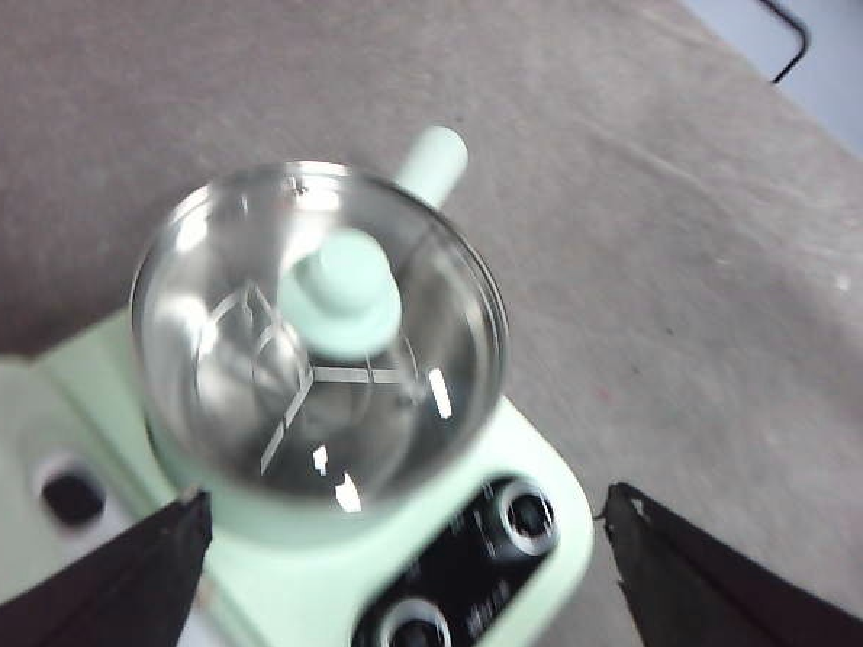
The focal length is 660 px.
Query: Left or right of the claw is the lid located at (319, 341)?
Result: left
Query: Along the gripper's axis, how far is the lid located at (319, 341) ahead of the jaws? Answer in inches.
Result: 5.1 in
